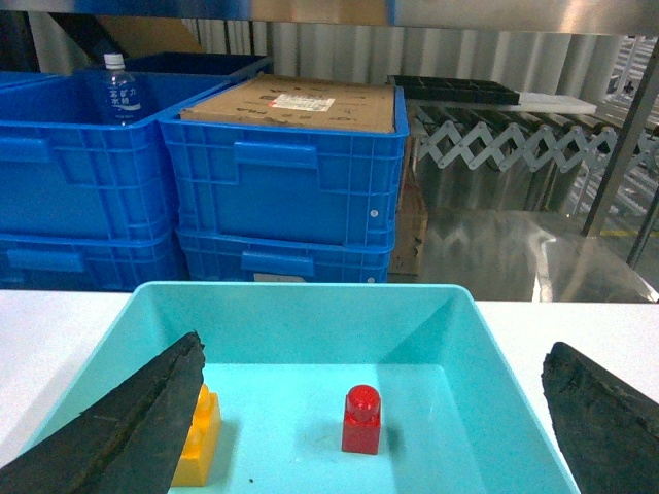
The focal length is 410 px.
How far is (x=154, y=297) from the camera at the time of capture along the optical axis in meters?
0.393

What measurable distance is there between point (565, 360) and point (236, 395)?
0.363 m

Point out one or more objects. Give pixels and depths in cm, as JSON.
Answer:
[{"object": "blue box", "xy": [300, 310], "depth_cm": 40.9}, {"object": "yellow-orange brick", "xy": [198, 444], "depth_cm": 30.9}, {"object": "red block", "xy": [360, 420], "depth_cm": 33.7}]

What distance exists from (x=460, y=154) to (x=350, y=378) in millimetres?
1196

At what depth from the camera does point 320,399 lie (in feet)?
1.316

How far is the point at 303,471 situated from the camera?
337 millimetres

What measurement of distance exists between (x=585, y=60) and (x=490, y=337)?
2.073 meters

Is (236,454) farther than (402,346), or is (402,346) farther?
(402,346)

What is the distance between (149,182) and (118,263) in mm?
129

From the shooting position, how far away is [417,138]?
1.351 meters

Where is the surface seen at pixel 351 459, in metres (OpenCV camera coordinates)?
(0.014, 0.171, 0.348)

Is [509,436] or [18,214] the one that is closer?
[509,436]

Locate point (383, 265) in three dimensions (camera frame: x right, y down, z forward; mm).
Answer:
(67, 11, 582)

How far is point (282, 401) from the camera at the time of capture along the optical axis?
397 mm

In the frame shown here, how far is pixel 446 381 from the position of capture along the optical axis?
0.422 metres

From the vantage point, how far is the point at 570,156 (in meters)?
1.447

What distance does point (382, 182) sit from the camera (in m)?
0.528

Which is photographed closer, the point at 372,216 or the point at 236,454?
the point at 236,454
